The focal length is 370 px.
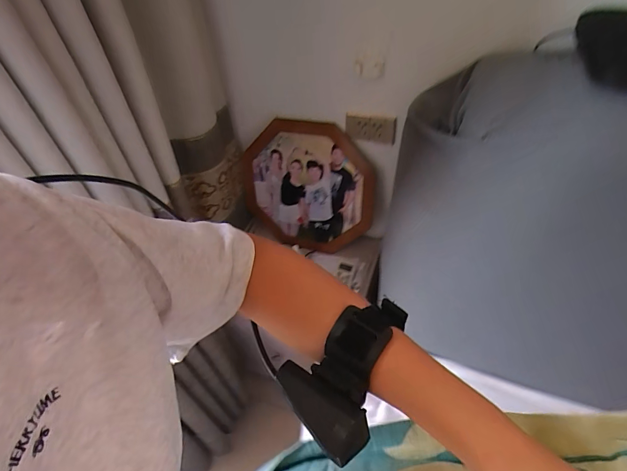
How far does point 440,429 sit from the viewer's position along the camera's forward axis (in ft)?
0.70

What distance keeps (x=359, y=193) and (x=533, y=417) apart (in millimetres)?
727

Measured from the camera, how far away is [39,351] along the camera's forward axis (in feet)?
0.59

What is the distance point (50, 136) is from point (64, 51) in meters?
0.11

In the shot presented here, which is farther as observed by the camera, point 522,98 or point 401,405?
point 522,98

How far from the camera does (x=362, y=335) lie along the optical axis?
0.778 feet

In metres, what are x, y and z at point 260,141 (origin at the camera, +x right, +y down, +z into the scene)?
(-0.141, -0.249, 0.968)

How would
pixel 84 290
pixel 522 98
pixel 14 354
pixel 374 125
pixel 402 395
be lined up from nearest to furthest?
pixel 14 354
pixel 84 290
pixel 402 395
pixel 522 98
pixel 374 125

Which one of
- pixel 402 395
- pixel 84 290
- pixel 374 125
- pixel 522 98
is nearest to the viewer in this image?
pixel 84 290

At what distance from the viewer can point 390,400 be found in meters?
0.24

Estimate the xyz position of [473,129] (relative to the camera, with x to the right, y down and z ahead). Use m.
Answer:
(0.237, -0.156, 0.540)

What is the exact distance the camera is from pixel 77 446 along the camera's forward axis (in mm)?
200

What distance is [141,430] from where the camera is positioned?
22.3cm

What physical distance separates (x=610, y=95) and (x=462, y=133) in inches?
7.04

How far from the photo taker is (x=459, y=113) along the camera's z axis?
0.57 meters

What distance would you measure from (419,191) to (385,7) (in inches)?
11.77

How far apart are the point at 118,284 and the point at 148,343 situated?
0.138ft

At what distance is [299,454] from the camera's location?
36.7cm

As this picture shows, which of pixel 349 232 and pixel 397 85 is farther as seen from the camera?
pixel 349 232

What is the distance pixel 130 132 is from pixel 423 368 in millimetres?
567

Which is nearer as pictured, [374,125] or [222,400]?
[374,125]

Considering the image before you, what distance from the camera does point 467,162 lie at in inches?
22.30

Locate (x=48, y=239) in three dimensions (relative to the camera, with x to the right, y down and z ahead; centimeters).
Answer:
(-13.9, 0.2, 19.2)
